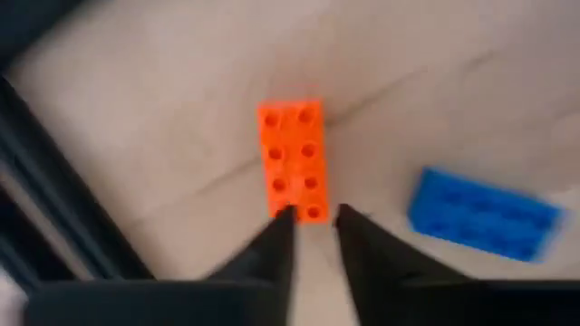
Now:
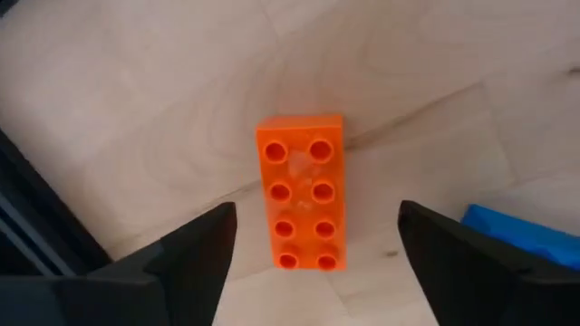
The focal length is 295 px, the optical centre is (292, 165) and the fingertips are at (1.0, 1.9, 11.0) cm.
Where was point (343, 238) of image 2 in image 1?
[325, 190]
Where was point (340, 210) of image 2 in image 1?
[322, 166]
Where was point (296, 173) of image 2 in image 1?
[288, 138]
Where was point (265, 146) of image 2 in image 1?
[263, 118]
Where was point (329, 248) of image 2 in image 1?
[315, 199]
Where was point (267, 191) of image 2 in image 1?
[266, 154]
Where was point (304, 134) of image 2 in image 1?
[293, 107]
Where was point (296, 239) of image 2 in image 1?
[289, 193]
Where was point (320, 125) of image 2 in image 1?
[305, 101]
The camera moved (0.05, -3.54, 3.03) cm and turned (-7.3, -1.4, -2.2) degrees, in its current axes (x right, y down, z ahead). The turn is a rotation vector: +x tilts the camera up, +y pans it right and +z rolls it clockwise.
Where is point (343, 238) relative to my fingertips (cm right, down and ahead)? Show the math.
Same point in image 1: (325, 190)
Lens distortion: small
With the camera's turn undone = (325, 190) rotated by (7.3, 1.4, 2.2) degrees = (332, 154)
Shift in y = 154 − 238 = -84 px
Pixels from centre = 154 − 165 = -11 px
Depth = (focal length × move down − pixels from centre × move ahead) / shift = (295 × (-3.54) − (-11) × 3.03) / (-84) = (-1044.3 − (-33.33)) / (-84) = -1010.97 / (-84) = 12.0 cm
Right of the camera = (x − centre x) × depth / focal length = (343 − 292) × 12.0 / 295 = 2.1 cm
Down from the camera = (y − centre y) × depth / focal length = (238 − 165) × 12.0 / 295 = 3.0 cm
From the fingertips = (right, down, depth) − fingertips = (2.1, 3.0, 12.0) − (1.0, 1.9, 11.0) = (1.1, 1.1, 1.0) cm
Would closing now pinch that exact spot? maybe
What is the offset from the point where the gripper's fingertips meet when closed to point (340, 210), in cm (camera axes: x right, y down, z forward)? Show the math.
Same point in image 1: (322, 166)
Lens distortion: small
With the camera's turn undone = (322, 166) rotated by (7.3, 1.4, 2.2) degrees = (330, 129)
Shift in y = 129 − 210 = -81 px
Pixels from centre = 129 − 165 = -36 px
Depth = (focal length × move down − pixels from centre × move ahead) / shift = (295 × (-3.54) − (-36) × 3.03) / (-81) = (-1044.3 − (-109.08)) / (-81) = -935.22 / (-81) = 11.5 cm
Right of the camera = (x − centre x) × depth / focal length = (340 − 292) × 11.5 / 295 = 1.9 cm
Down from the camera = (y − centre y) × depth / focal length = (210 − 165) × 11.5 / 295 = 1.8 cm
From the fingertips = (right, down, depth) − fingertips = (1.9, 1.8, 11.5) − (1.0, 1.9, 11.0) = (0.9, -0.1, 0.5) cm
Would closing now pinch that exact spot? maybe
